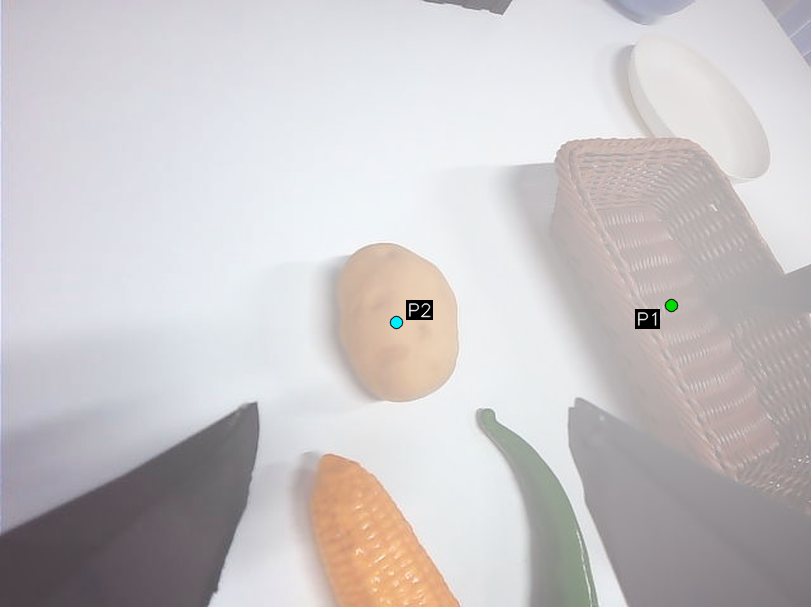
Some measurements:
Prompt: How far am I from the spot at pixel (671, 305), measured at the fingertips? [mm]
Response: 387 mm

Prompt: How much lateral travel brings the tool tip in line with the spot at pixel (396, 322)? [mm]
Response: 10 mm to the left

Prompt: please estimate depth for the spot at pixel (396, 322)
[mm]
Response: 290 mm

